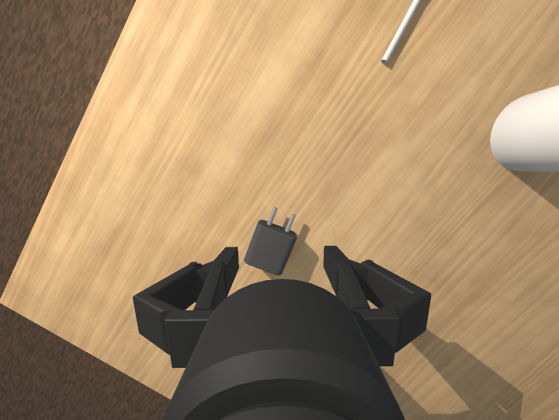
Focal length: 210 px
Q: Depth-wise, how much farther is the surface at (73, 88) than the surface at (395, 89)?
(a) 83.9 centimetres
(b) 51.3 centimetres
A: a
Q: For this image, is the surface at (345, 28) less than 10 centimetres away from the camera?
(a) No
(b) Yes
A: a
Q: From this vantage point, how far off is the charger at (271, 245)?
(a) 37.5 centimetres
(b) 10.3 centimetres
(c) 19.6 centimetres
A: c
